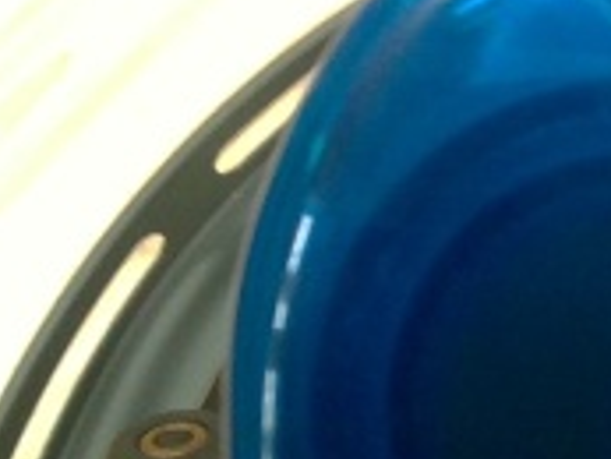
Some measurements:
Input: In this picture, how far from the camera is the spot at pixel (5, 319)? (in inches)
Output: 8.5
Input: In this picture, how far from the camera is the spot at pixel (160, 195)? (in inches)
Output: 7.1
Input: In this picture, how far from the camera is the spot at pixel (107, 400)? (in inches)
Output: 8.0
